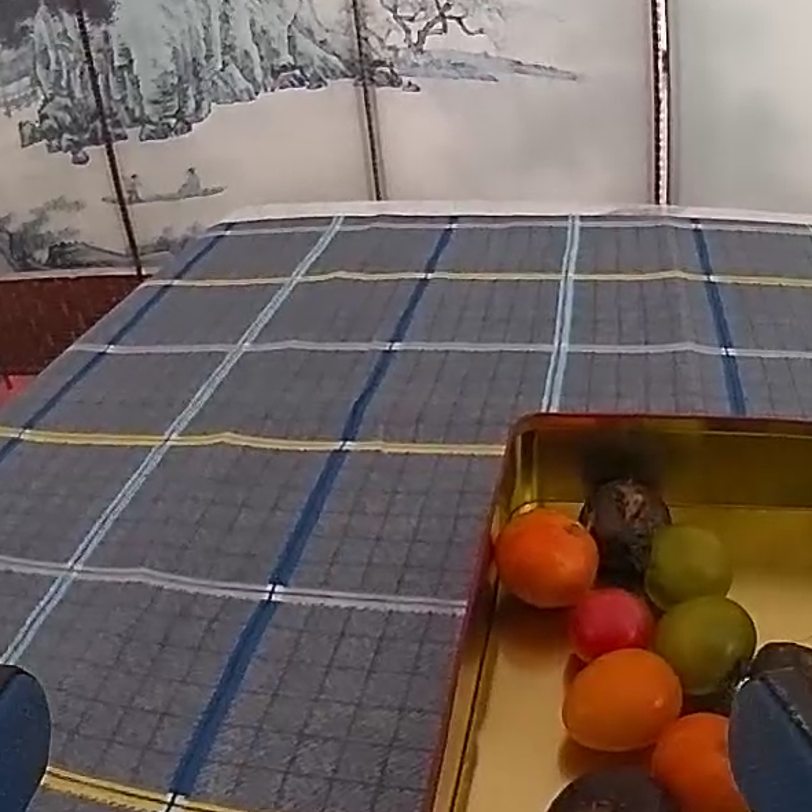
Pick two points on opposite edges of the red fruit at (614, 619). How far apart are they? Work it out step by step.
Actual size: about 3.1 cm
Edge pixels: (567, 630), (652, 611)
Size in the image = sqrt((652 - 567)^2 + (630 - 611)^2) = 87 px
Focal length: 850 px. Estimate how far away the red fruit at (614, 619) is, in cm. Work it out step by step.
Depth = focal length * actual size / size in the image = 850 * 3.1 / 87 = 30.3 cm
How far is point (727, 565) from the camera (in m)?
0.30
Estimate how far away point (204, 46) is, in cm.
124.9
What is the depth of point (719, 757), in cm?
21.9
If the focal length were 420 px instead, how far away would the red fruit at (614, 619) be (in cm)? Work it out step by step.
Depth = focal length * actual size / size in the image = 420 * 3.1 / 87 = 15.0 cm
